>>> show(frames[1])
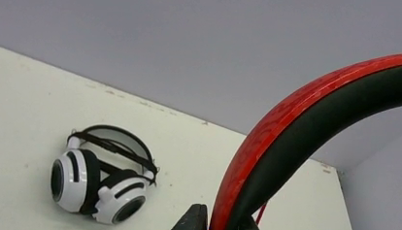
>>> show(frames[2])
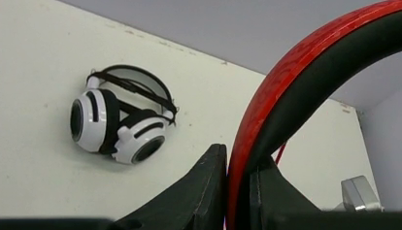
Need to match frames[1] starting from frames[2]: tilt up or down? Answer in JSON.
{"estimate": "up"}

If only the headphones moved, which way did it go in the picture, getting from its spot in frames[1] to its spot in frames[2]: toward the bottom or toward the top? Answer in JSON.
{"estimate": "toward the top"}

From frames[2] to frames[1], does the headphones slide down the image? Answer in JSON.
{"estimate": "yes"}

